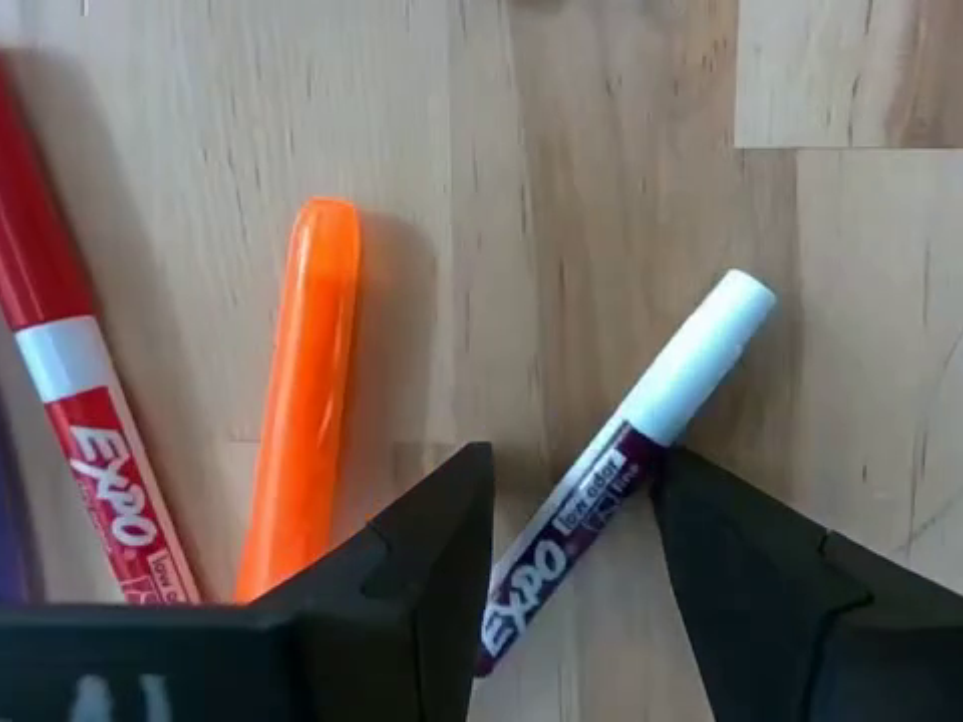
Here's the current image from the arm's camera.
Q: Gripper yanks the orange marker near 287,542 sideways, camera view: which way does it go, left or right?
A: Right
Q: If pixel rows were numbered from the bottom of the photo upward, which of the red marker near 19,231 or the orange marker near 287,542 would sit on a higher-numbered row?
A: The red marker
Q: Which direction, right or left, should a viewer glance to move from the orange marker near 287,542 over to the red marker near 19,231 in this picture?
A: Left
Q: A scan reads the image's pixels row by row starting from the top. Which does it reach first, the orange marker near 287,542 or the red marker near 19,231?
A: The red marker
